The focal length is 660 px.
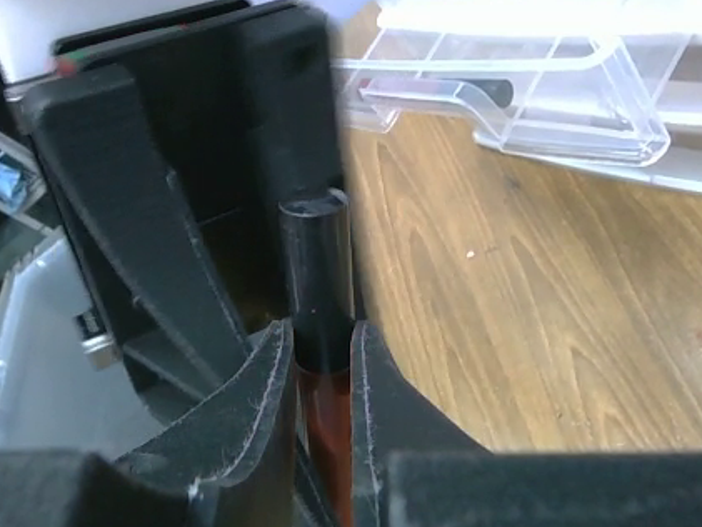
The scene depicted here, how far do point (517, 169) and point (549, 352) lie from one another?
151mm

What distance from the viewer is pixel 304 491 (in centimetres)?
14.6

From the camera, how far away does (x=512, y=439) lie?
383mm

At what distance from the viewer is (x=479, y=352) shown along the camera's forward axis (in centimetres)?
42.6

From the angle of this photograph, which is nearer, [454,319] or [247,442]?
[247,442]

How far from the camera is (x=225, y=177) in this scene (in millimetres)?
163

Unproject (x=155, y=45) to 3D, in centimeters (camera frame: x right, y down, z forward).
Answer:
(-4.3, -4.8, 14.2)

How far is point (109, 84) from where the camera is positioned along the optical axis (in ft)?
0.432

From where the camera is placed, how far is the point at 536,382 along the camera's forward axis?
1.280 feet

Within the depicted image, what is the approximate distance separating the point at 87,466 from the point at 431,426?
0.055 metres

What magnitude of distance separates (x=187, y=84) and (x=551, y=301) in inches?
12.41

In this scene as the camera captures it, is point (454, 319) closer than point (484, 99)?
No

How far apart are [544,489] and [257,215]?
0.145m

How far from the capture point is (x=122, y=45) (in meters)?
0.140

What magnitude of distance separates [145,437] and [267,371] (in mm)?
546

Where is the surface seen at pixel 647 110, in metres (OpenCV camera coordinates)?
(0.110, -0.056, 0.239)

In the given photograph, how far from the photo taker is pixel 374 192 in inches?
22.64

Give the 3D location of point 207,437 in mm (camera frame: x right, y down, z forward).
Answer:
(-18, 22, 83)

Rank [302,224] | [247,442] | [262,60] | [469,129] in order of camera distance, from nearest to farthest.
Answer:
[247,442], [302,224], [262,60], [469,129]

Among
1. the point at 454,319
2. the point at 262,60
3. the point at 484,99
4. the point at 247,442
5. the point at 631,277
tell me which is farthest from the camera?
the point at 454,319

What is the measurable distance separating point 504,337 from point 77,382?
1.723 ft

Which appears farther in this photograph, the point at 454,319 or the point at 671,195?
the point at 454,319

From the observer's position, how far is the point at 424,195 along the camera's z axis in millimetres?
532
